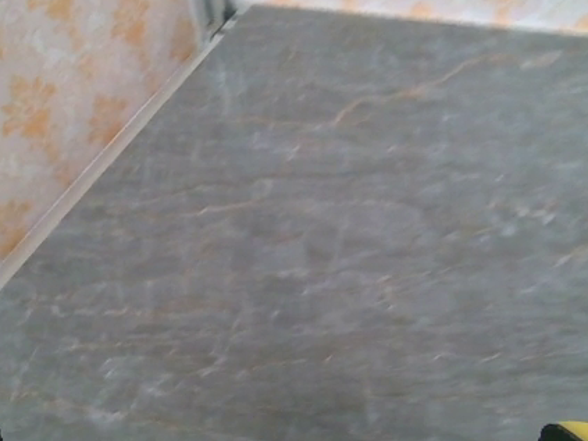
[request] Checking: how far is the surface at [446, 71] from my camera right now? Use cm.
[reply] Approx. 44.8 centimetres.
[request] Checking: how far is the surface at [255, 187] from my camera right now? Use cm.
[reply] Approx. 37.6 centimetres.
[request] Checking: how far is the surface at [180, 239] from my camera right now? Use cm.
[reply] Approx. 34.7 centimetres.
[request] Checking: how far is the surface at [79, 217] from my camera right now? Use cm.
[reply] Approx. 37.1 centimetres.
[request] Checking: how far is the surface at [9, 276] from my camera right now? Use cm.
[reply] Approx. 34.4 centimetres.
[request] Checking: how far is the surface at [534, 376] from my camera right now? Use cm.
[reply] Approx. 26.5 centimetres.
